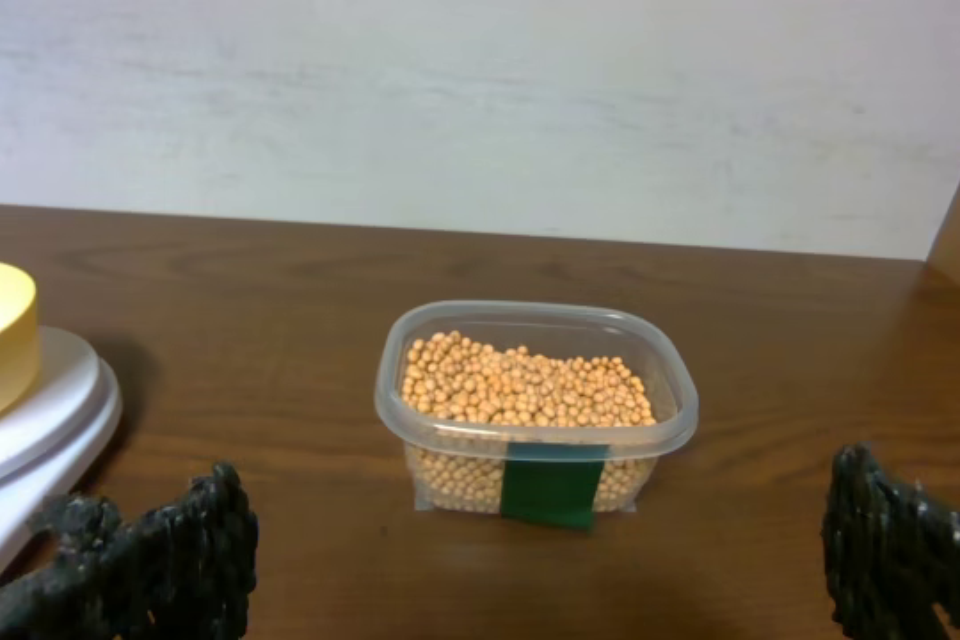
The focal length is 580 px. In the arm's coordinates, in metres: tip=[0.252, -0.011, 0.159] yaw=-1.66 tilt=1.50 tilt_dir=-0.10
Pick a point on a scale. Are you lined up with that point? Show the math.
Scale: at (34, 445)
Spot straight below the gripper: below the picture
Error right in the picture ~ -0.220 m
Error up in the picture ~ 0.140 m
Picture right, in the arm's axes = (cos(yaw), sin(yaw)) = (cos(-1.66), sin(-1.66)) = (-0.089, -0.996)
Picture up, in the arm's axes = (-sin(yaw), cos(yaw)) = (0.996, -0.089)
Move = error right * picture right + error up * picture up = -0.220 * (-0.089, -0.996) + 0.140 * (0.996, -0.089) = (0.159, 0.207) m
New position = tip + move = (0.252, -0.011) + (0.159, 0.207) = (0.411, 0.196) m
Length of the move = sqrt(0.159**2 + 0.207**2) = 0.261 m
Lined up (within 0.02 m)? 0.261 >= 0.02, so no
